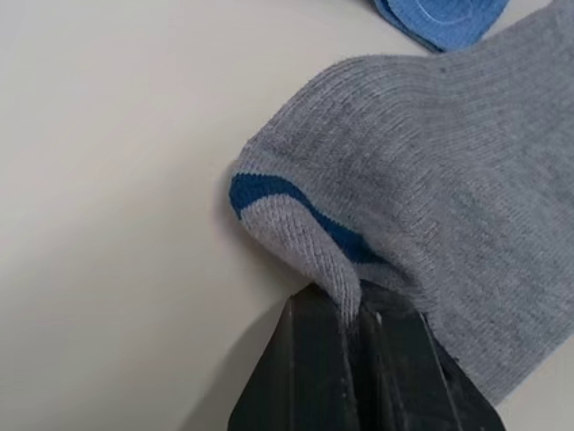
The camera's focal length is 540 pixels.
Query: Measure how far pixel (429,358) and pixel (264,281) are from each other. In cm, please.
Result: 4.0 centimetres.
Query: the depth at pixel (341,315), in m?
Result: 0.078 metres.
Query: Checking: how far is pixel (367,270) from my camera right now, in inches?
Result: 3.8 inches.
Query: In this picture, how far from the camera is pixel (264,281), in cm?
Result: 10.0 centimetres.
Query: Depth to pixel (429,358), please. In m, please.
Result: 0.068 metres.
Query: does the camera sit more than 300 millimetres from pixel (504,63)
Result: Nope.
